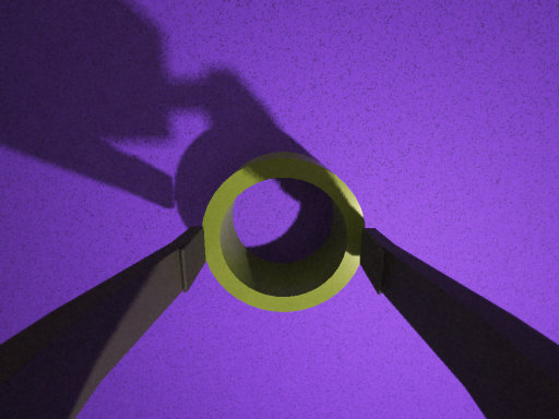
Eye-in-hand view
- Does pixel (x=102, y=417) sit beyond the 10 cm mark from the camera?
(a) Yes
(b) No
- (a) Yes
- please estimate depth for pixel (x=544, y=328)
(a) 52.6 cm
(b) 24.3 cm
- (b) 24.3 cm
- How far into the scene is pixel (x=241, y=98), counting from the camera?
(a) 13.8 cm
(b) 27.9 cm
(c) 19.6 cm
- (c) 19.6 cm
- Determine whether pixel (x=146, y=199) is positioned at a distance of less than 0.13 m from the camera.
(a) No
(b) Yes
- (a) No
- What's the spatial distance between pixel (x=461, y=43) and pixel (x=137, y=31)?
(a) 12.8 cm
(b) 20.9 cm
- (b) 20.9 cm
